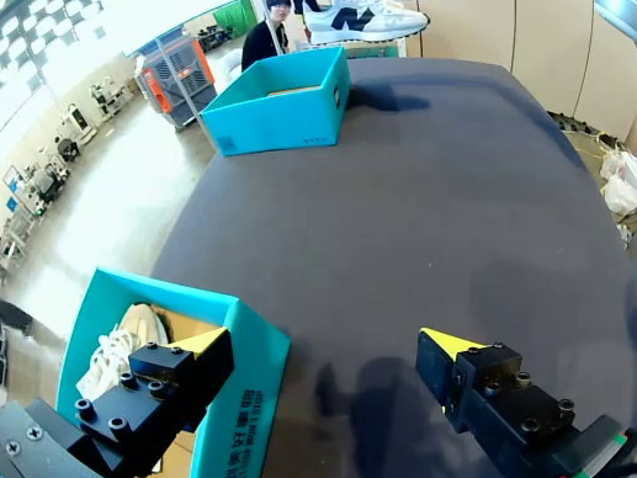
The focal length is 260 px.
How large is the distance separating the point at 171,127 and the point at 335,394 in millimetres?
3956

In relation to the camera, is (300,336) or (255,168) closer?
(300,336)

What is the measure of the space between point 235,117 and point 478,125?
22.53 inches

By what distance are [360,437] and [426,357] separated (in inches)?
9.01

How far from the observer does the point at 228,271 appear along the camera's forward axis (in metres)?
0.42

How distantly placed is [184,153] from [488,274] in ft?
9.54

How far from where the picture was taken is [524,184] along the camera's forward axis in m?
0.38

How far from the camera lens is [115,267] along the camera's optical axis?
1.71 m

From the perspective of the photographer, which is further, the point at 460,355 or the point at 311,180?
the point at 311,180

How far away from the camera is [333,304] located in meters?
0.35

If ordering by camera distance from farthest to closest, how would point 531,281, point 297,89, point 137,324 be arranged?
point 297,89
point 137,324
point 531,281

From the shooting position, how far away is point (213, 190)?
21.89 inches

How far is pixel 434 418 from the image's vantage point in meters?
0.23

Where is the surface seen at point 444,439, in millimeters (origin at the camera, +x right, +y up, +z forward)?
(144, -236, 211)

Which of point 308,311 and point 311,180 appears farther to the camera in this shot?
point 311,180

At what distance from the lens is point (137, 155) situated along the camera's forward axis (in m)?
2.92

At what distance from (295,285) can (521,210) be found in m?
0.41

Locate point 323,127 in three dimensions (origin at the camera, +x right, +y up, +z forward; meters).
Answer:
(0.009, 0.233, 0.511)

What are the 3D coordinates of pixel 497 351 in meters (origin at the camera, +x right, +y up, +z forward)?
(0.060, -0.038, 0.067)

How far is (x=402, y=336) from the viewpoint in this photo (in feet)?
0.98

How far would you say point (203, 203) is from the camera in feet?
1.76

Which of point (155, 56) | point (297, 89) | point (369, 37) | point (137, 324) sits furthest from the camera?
point (155, 56)

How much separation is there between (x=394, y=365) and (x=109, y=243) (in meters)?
2.70
